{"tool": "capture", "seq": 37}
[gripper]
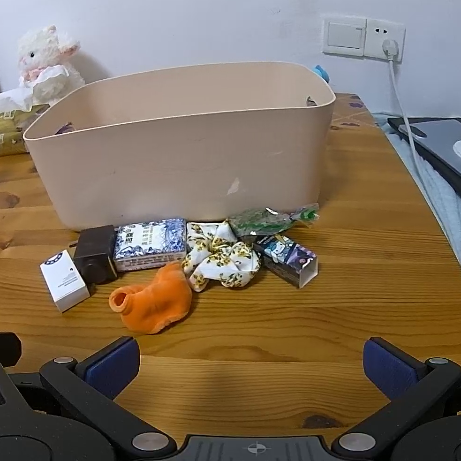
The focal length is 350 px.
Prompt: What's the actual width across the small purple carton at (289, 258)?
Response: Approximately 31 mm.

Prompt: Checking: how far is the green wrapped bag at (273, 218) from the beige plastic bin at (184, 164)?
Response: Approximately 88 mm.

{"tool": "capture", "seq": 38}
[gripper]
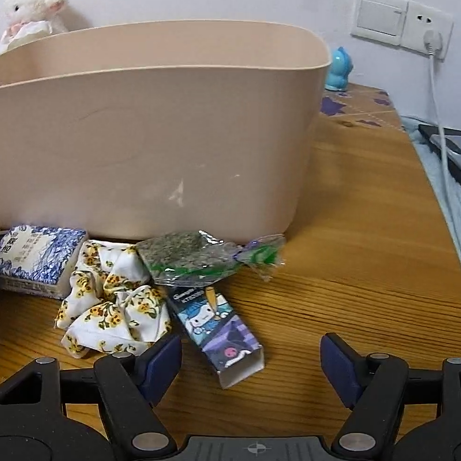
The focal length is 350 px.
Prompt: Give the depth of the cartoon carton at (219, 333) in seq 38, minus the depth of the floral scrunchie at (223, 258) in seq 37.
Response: -117 mm.

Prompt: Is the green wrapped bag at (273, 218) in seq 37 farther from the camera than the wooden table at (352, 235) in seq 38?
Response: Yes.

